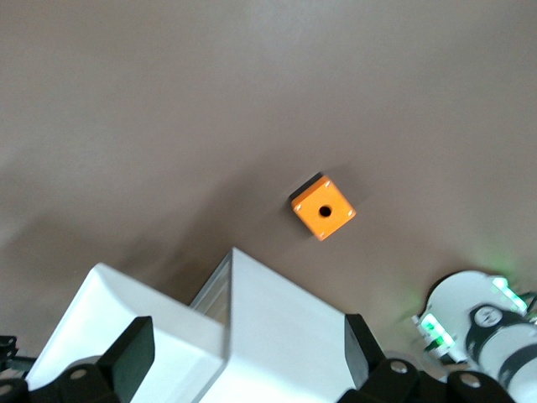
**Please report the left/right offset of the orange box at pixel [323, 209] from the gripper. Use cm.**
My estimate is 10.1 cm right.

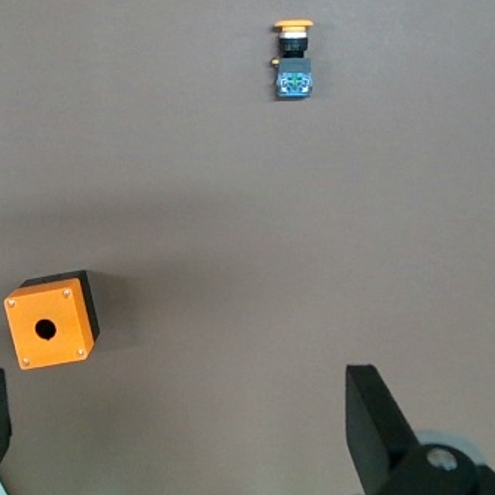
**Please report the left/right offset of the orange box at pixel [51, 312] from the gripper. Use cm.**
My estimate is 15.0 cm left.

